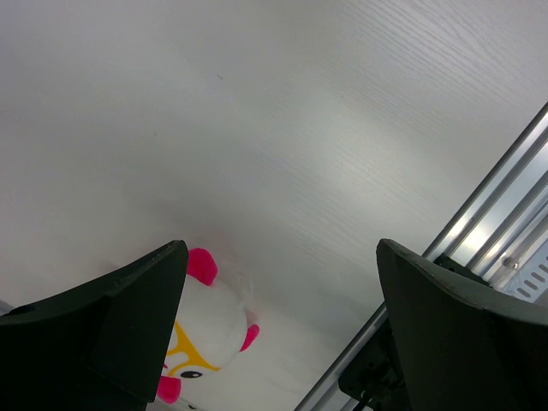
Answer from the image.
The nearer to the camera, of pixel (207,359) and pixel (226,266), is pixel (207,359).
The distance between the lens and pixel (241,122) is 33 cm.
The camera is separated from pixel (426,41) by 30 cm.
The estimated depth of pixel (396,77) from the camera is 31 cm.
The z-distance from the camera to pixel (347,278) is 36 cm.
